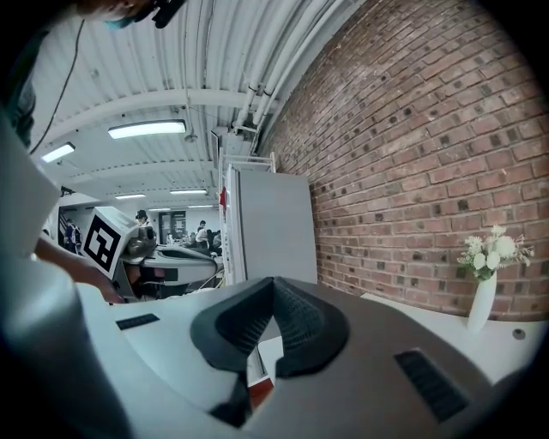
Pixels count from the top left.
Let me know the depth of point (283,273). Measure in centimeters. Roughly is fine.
Somewhere near 76 cm.
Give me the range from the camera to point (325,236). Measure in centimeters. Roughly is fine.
The camera is 88 cm from point (325,236).
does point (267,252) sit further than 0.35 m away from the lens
Yes
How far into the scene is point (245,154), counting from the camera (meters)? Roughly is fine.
Roughly 2.42 m.
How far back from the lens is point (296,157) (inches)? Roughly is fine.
The depth is 45 in.
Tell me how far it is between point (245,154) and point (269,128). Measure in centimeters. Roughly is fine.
Roughly 86 cm in a straight line.
